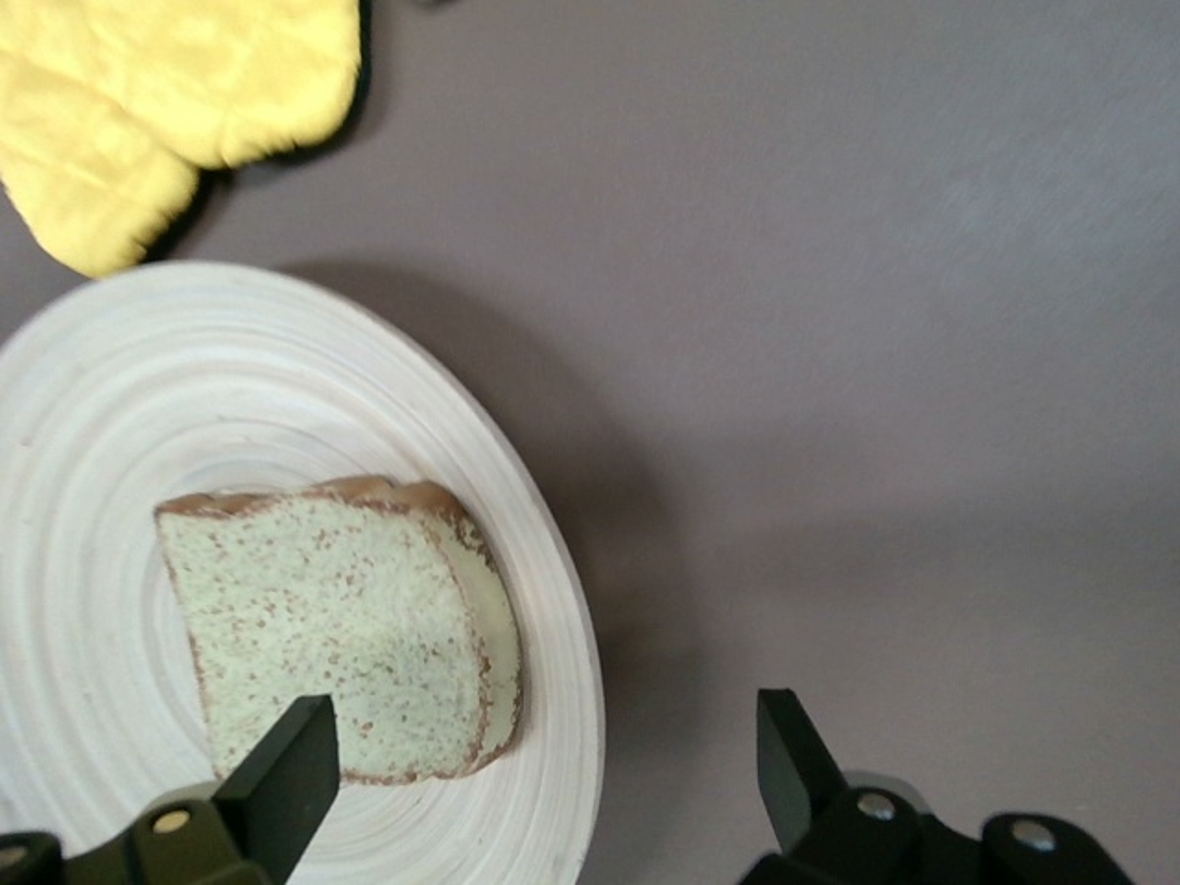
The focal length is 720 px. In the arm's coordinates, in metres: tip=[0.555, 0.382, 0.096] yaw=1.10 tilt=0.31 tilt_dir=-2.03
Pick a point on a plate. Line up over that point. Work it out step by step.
Plate: at (224, 386)
Where the gripper would land: (646, 578)
Offset right in the image ≈ -0.155 m
Offset up in the image ≈ 0.070 m
Image right, in the arm's axes = (cos(yaw), sin(yaw)) = (cos(1.10), sin(1.10)) = (0.454, 0.891)
Image up, in the arm's axes = (-sin(yaw), cos(yaw)) = (-0.891, 0.454)
Move = offset right · image right + offset up · image up = -0.155 · (0.454, 0.891) + 0.070 · (-0.891, 0.454) = (-0.133, -0.106) m
Goal = tip + move = (0.555, 0.382) + (-0.133, -0.106) = (0.422, 0.276) m
Length of the move = √((-0.133)² + (-0.106)²) = 0.170 m
Lined up before the move (within 0.02 m)? 0.170 ≥ 0.02, so no
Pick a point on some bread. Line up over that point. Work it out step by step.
Bread: at (330, 627)
Where the gripper would land: (646, 578)
Offset right in the image ≈ -0.109 m
Offset up in the image ≈ -0.016 m
Image right, in the arm's axes = (cos(yaw), sin(yaw)) = (cos(1.10), sin(1.10)) = (0.454, 0.891)
Image up, in the arm's axes = (-sin(yaw), cos(yaw)) = (-0.891, 0.454)
Move = offset right · image right + offset up · image up = -0.109 · (0.454, 0.891) + (-0.016) · (-0.891, 0.454) = (-0.035, -0.104) m
Goal = tip + move = (0.555, 0.382) + (-0.035, -0.104) = (0.520, 0.278) m
Length of the move = √((-0.035)² + (-0.104)²) = 0.110 m
Lined up before the move (within 0.02 m)? 0.110 ≥ 0.02, so no
